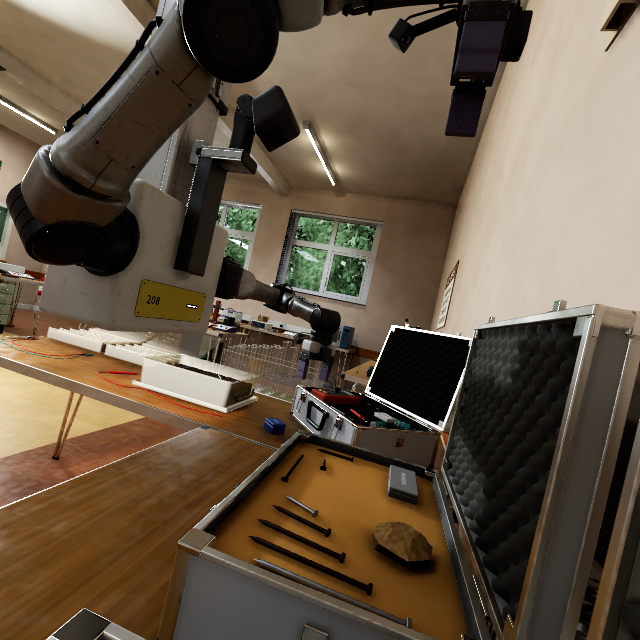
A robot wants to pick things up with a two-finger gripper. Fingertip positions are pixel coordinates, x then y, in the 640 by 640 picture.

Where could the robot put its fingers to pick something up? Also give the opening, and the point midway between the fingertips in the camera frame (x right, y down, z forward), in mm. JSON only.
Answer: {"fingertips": [[368, 530], [432, 570]], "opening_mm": 90, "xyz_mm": [100, 293, 444]}

